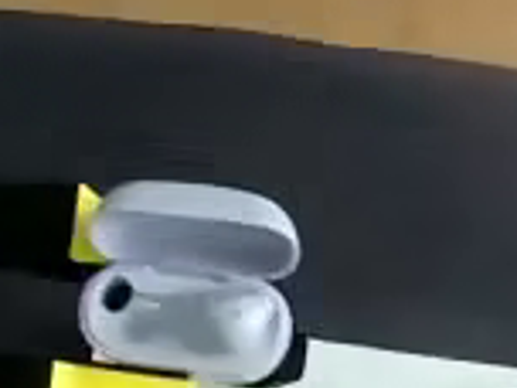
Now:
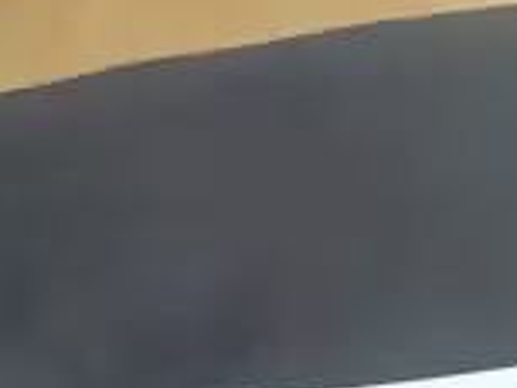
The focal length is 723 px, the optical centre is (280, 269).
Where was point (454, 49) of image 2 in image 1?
[512, 102]
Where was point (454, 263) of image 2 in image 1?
[473, 271]
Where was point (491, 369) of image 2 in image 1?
[484, 363]
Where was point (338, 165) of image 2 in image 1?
[396, 166]
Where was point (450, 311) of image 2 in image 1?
[462, 308]
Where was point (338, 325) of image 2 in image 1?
[367, 294]
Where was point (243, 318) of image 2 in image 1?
hidden
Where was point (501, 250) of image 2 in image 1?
[514, 271]
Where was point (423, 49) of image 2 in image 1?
[487, 94]
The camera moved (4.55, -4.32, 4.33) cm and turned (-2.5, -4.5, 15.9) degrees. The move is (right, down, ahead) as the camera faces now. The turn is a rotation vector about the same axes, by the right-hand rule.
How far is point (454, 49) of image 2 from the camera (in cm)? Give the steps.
Same point in image 1: (512, 102)
Lens distortion: too large to triangulate
Depth by eye ~ 34.5 cm
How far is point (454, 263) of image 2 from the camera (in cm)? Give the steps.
Same point in image 1: (473, 271)
Lens distortion: small
Without the rotation = (473, 271) rotated by (2.5, 4.5, -15.9) degrees = (524, 177)
Parallax in y = 177 - 263 = -86 px
Pixels from centre = 177 - 269 = -92 px
Depth = (focal length * move down - pixels from centre * move ahead) / parallax = (723 * (-4.32) - (-92) * 4.33) / (-86) = (-3123.36 - (-398.36)) / (-86) = -2725 / (-86) = 31.7 cm
